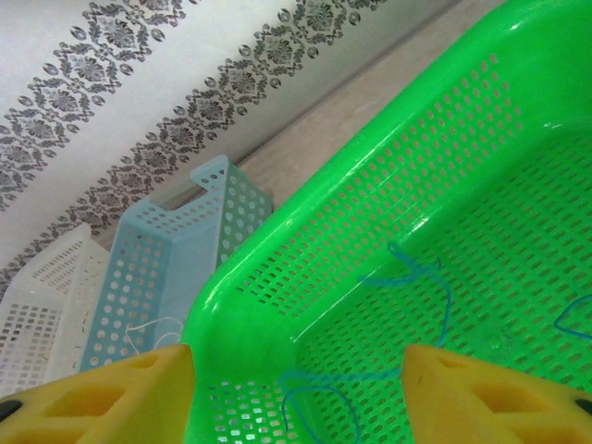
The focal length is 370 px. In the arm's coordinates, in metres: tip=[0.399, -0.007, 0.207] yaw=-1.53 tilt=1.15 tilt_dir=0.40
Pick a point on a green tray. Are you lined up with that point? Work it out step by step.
Green tray: at (369, 176)
Spot straight below the gripper: (488, 415)
Gap right in the image ≈ -0.021 m
Gap up in the image ≈ 0.147 m
Image right, in the arm's axes = (cos(yaw), sin(yaw)) = (cos(-1.53), sin(-1.53)) = (0.041, -0.999)
Image up, in the arm's axes = (-sin(yaw), cos(yaw)) = (0.999, 0.041)
Move = gap right × image right + gap up × image up = -0.021 × (0.041, -0.999) + 0.147 × (0.999, 0.041) = (0.146, 0.027) m
Goal = tip + move = (0.399, -0.007) + (0.146, 0.027) = (0.545, 0.020) m
Length of the move = √(0.146² + 0.027²) = 0.148 m
Lined up (within 0.02 m)? 0.148 ≥ 0.02, so no
